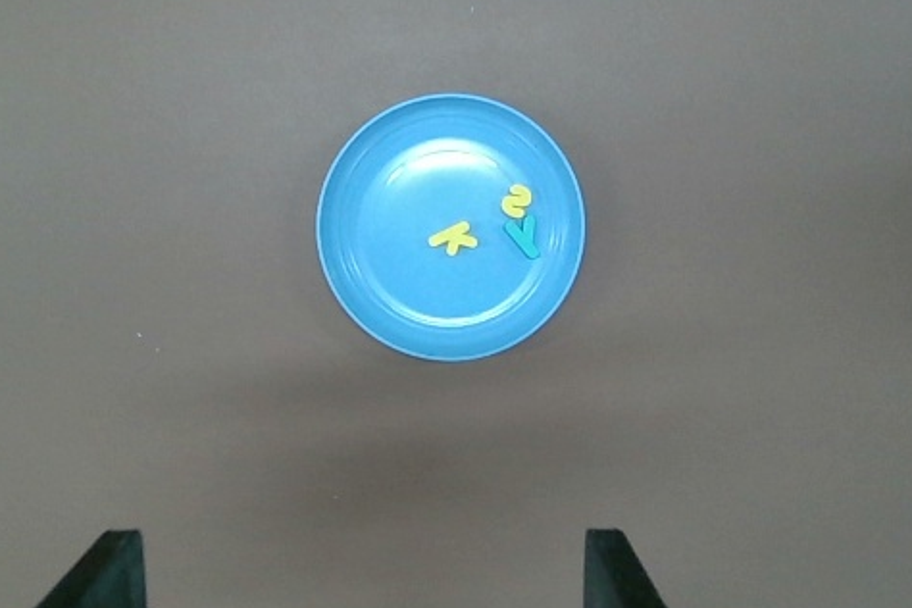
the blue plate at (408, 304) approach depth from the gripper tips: 40.7 cm
